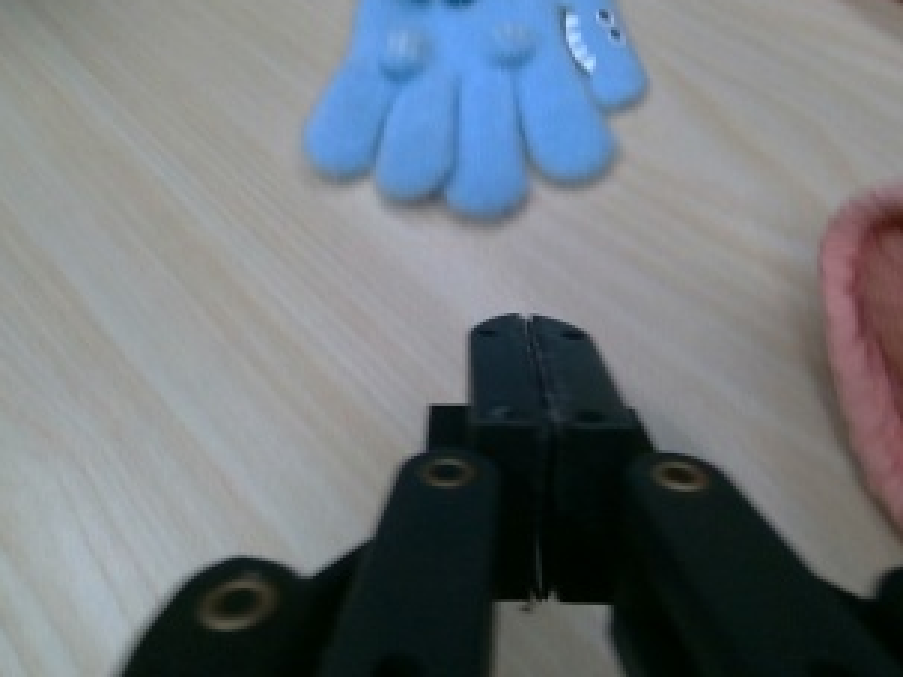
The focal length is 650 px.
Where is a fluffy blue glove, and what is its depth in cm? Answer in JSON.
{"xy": [493, 61], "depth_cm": 17.6}
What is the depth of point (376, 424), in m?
0.134
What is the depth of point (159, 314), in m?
0.149
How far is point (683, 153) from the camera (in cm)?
16.2
